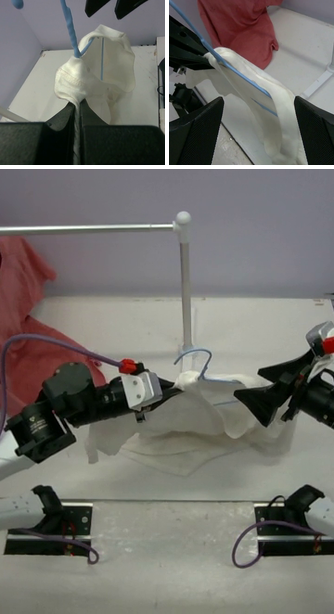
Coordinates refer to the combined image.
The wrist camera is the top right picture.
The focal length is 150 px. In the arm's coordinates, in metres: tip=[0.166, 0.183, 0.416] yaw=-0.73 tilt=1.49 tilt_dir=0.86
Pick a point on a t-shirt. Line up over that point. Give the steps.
T-shirt: at (283, 109)
Where the gripper would land: (291, 153)
Offset right in the picture: about 0.020 m, after correcting for the viewing angle (in raw pixels, the point is left of the landing spot)
Offset up in the picture: about -0.002 m
Picture right, in the arm's axes = (cos(yaw), sin(yaw)) = (cos(-0.73), sin(-0.73)) = (0.745, -0.667)
Picture up, in the arm's axes = (-sin(yaw), cos(yaw)) = (0.667, 0.745)
Move = offset right * picture right + offset up * picture up = 0.020 * (0.745, -0.667) + (-0.002) * (0.667, 0.745) = (0.014, -0.015) m
New position = tip + move = (0.166, 0.183) + (0.014, -0.015) = (0.180, 0.168) m
Distance to move = sqrt(0.014^2 + (-0.015)^2) = 0.021 m
Lined up to begin with (within 0.02 m)? 0.021 >= 0.02, so no
